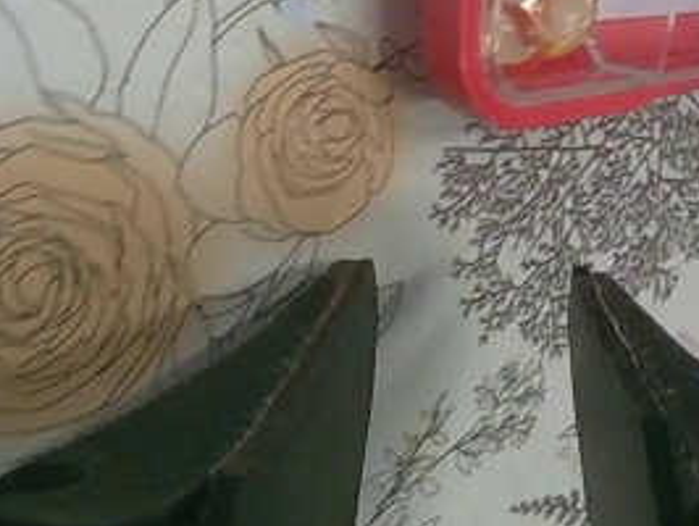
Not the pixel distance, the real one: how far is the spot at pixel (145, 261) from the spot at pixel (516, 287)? 0.069 m
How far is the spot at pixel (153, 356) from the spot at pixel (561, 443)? 0.088 m
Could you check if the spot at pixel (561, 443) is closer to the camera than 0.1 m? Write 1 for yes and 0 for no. 0
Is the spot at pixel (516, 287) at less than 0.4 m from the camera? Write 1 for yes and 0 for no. 1
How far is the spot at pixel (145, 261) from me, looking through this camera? 0.133 m
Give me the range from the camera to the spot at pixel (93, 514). 0.069 m
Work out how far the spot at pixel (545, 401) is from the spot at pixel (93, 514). 0.130 m
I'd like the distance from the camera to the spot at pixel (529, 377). 0.184 m
